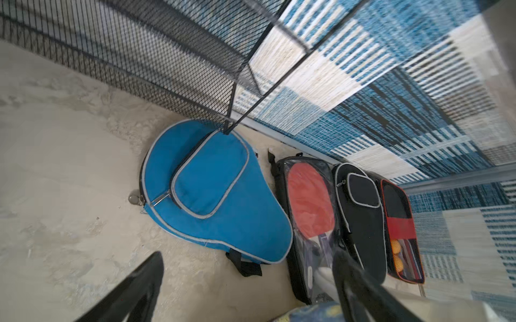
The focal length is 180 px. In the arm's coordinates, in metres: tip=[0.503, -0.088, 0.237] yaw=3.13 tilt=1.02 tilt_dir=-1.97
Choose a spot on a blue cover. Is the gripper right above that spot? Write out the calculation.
Blue cover: at (232, 213)
Spot straight below the gripper: (172, 251)
Offset right in the picture ≈ 0.078 m
Offset up in the picture ≈ 0.052 m
Picture right, in the arm's axes = (cos(yaw), sin(yaw)) = (cos(3.13), sin(3.13)) = (-1.000, 0.012)
Picture up, in the arm's axes = (-sin(yaw), cos(yaw)) = (-0.012, -1.000)
Move = offset right · picture right + offset up · picture up = 0.078 · (-1.000, 0.012) + 0.052 · (-0.012, -1.000) = (-0.079, -0.051) m
Goal = tip + move = (0.503, -0.088) + (-0.079, -0.051) = (0.424, -0.139) m
Length of the move = √((-0.079)² + (-0.051)²) = 0.094 m
Lined up (within 0.02 m)? 0.094 ≥ 0.02, so no
